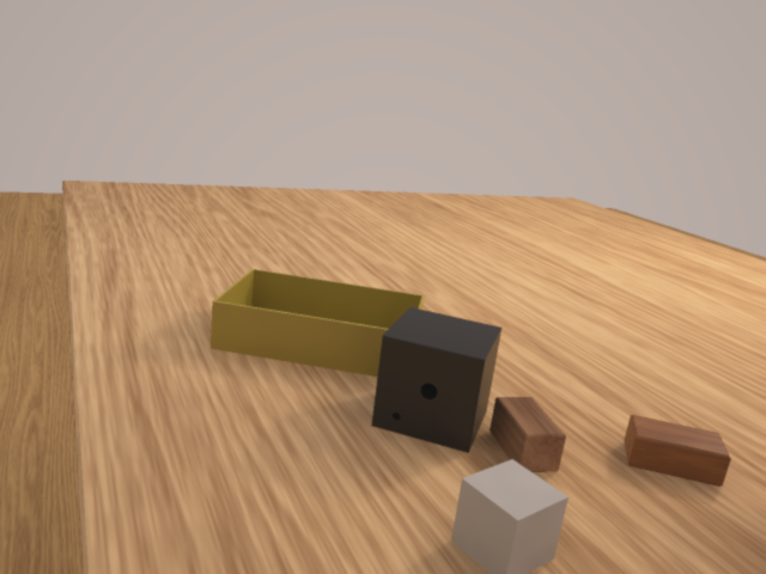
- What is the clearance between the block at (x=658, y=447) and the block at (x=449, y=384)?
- 8.7 centimetres
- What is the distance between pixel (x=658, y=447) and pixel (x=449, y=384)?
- 12.8 centimetres
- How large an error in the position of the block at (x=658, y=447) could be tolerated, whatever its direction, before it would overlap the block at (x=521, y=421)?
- 4.7 centimetres
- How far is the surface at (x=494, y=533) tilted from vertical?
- 0°
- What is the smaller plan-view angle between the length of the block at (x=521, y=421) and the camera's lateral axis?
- 77°
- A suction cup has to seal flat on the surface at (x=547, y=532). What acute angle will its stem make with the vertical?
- 90°
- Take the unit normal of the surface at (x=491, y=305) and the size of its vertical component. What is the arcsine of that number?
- 90°
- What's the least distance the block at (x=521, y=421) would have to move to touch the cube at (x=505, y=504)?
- 4.5 centimetres
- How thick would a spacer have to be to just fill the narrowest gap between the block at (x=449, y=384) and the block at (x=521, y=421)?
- 0.6 centimetres
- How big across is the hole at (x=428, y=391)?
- 1.0 centimetres
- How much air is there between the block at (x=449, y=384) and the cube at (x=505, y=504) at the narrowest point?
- 5.8 centimetres
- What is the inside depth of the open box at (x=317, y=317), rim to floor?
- 3.4 centimetres
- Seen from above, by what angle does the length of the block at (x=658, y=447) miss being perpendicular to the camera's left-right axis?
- 78°
